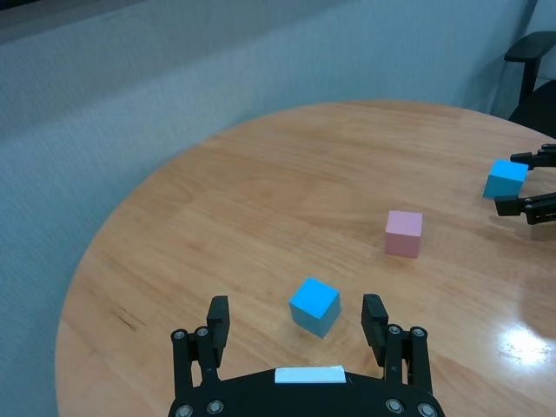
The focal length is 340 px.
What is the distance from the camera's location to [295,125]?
1.798 ft

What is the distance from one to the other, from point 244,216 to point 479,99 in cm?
114.8

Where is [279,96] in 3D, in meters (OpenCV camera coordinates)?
(0.010, -0.212, 0.628)

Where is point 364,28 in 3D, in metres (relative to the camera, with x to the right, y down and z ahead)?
(0.183, -0.372, 0.684)

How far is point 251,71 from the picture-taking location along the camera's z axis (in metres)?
0.567

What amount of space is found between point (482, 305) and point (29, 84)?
51.7cm

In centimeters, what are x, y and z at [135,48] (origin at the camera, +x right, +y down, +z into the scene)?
(-18.2, -21.5, 44.3)

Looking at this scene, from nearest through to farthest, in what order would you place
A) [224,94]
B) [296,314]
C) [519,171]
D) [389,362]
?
[389,362] → [296,314] → [519,171] → [224,94]

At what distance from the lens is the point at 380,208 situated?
1.233ft

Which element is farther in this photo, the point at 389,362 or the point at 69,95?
the point at 69,95

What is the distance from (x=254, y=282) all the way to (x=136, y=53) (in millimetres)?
342

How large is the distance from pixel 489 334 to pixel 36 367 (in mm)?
647

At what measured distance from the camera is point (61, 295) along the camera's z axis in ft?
1.730

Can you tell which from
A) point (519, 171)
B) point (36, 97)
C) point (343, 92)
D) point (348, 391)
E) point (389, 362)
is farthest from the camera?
point (343, 92)

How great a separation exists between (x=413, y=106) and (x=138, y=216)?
1.430ft

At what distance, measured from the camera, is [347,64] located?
700mm

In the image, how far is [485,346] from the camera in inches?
9.85

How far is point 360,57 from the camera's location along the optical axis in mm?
715

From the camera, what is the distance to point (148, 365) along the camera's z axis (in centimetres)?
28.5

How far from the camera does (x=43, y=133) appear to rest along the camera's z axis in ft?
1.376

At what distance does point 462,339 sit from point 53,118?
0.496 m

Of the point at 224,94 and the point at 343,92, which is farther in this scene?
the point at 343,92

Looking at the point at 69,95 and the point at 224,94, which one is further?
the point at 224,94
